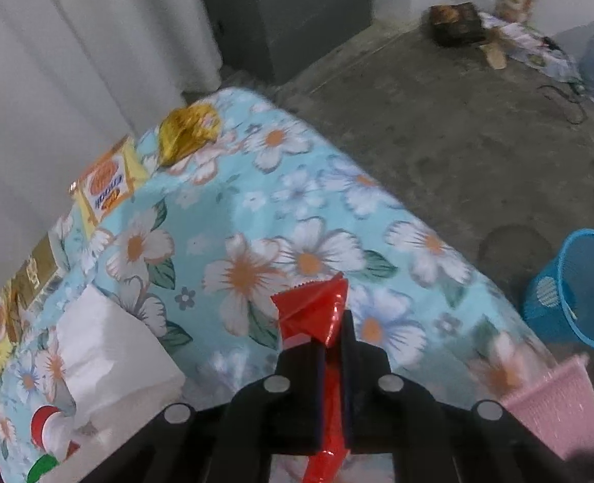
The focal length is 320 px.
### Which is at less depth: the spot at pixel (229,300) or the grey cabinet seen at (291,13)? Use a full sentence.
Of the spot at pixel (229,300) and the grey cabinet seen at (291,13), the shallower in depth is the spot at pixel (229,300).

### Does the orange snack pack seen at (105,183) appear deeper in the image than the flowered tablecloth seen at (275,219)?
yep

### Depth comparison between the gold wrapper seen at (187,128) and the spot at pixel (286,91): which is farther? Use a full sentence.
Given the gold wrapper seen at (187,128) and the spot at pixel (286,91), the farther one from the lens is the spot at pixel (286,91).

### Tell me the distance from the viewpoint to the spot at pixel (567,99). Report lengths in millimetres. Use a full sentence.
The spot at pixel (567,99) is at a depth of 842 mm.

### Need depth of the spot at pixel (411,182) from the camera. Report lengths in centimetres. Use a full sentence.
From where the picture was taken, the spot at pixel (411,182) is about 78.3 cm away.

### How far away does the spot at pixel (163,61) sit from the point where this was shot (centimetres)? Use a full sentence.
The camera sees the spot at pixel (163,61) at a depth of 77.8 cm.

